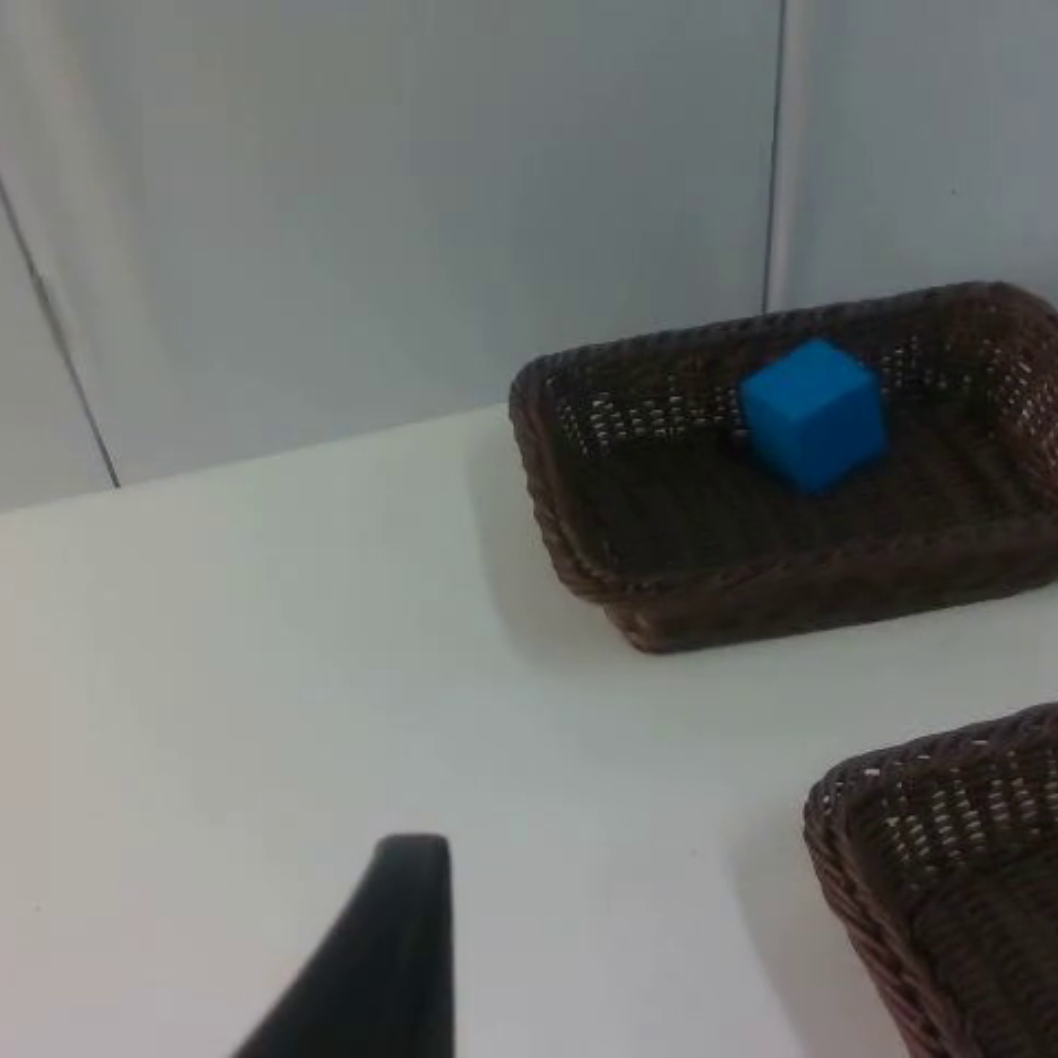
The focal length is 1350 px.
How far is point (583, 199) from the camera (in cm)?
73.1
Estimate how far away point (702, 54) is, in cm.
69.1
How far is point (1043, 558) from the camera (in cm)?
62.9
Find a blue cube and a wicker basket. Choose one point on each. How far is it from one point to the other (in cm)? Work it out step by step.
Blue cube: pixel (814, 413), depth ≈ 67.1 cm
Wicker basket: pixel (1026, 461), depth ≈ 70.3 cm
Gap in the image plane ≈ 11.8 cm
Depth gap = 70.3 − 67.1 = 3.2 cm
Distance = √(gap in the image plane² + depth gap²) = √(11.8² + 3.2²) = 12.2 cm
